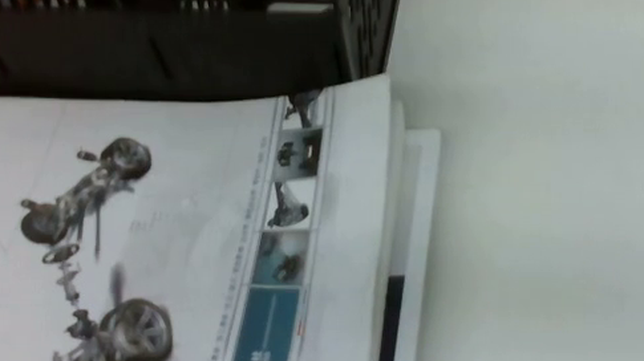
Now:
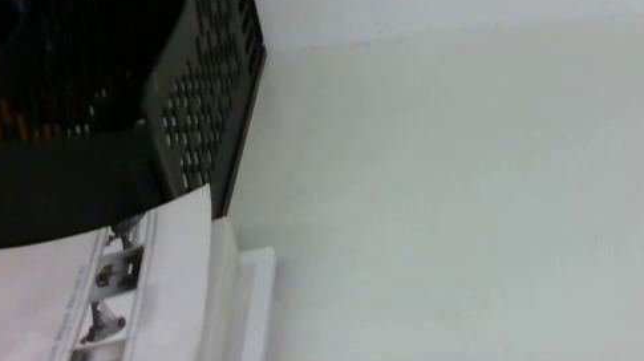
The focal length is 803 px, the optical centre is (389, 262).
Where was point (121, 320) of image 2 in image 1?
[304, 208]
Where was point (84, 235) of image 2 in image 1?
[262, 102]
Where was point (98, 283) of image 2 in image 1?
[280, 161]
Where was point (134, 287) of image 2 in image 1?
[315, 174]
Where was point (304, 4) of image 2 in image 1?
out of view
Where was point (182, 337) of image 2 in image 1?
[362, 238]
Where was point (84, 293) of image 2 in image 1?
[267, 170]
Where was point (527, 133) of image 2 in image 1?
out of view
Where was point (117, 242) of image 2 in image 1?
[295, 117]
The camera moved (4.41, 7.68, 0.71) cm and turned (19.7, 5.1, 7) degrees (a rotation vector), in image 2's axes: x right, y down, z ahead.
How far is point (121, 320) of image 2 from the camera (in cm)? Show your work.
Match in image 1: (304, 208)
Lens distortion: small
Corrected for the turn = (304, 208) rotated by (-19.7, -5.1, -7) degrees = (237, 507)
Shift in y = 507 - 320 = 187 px
Pixels from centre = 507 - 262 = 245 px
Depth = (focal length * move down - pixels from centre * move ahead) / shift = (803 * 7.68 - 245 * 0.71) / 187 = (6167.04 - 173.95) / 187 = 5993.09 / 187 = 32.0 cm
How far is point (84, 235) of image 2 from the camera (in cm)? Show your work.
Match in image 1: (262, 102)
Lens distortion: small
Corrected for the turn = (262, 102) rotated by (-19.7, -5.1, -7) degrees = (186, 402)
Shift in y = 402 - 235 = 167 px
Pixels from centre = 402 - 262 = 140 px
Depth = (focal length * move down - pixels from centre * move ahead) / shift = (803 * 7.68 - 140 * 0.71) / 167 = (6167.04 - 99.4) / 167 = 6067.64 / 167 = 36.3 cm
